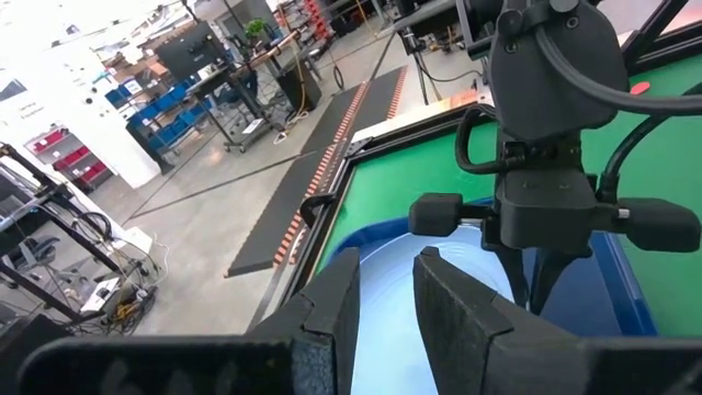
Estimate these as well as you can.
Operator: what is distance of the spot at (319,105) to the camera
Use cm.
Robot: Roughly 445.6cm.
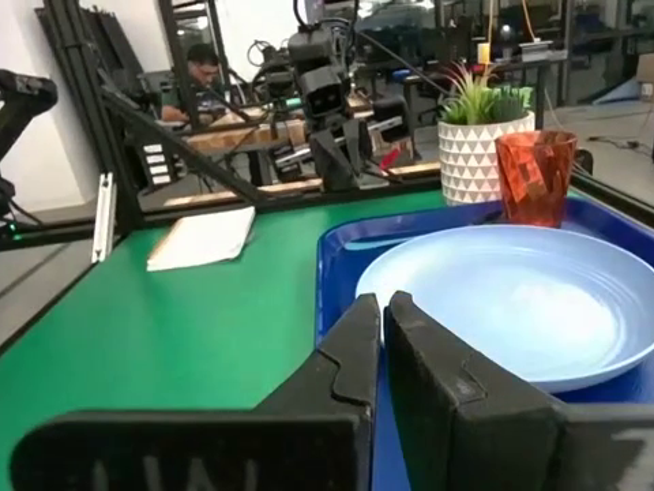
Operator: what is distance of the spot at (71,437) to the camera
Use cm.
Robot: Roughly 3.5cm.
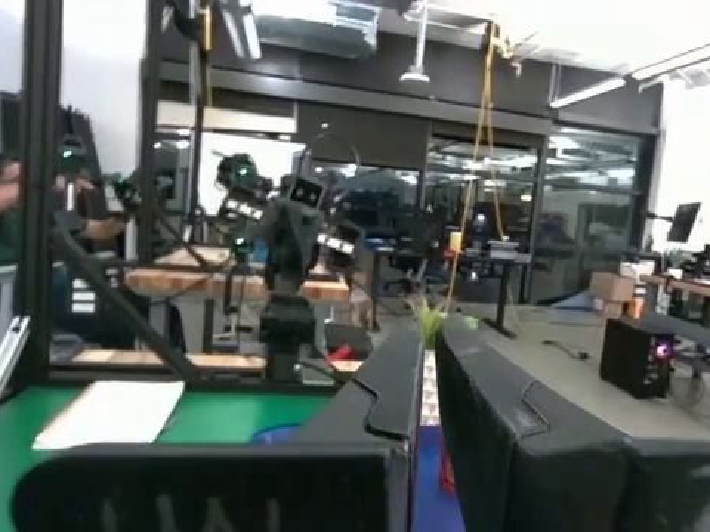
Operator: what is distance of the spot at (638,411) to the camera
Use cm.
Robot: Roughly 288.1cm.
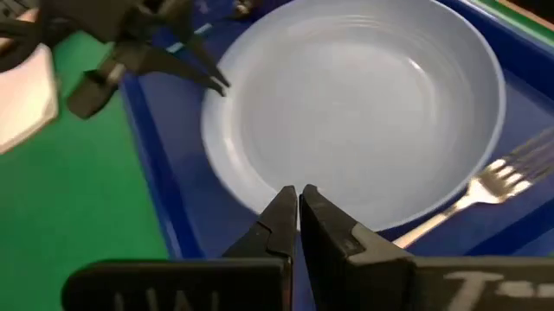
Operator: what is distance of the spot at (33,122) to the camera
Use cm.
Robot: Roughly 41.3cm.
